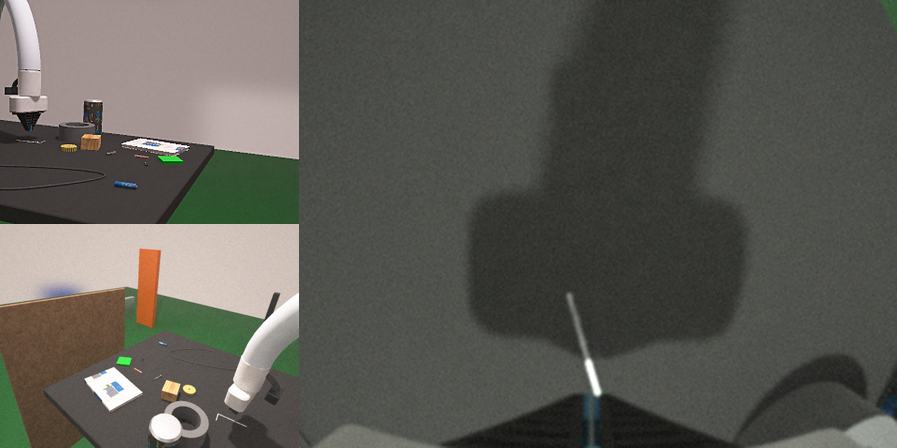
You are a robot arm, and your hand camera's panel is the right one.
claw tip to the hex key at pixel (x=583, y=342) distance (cm): 3.6
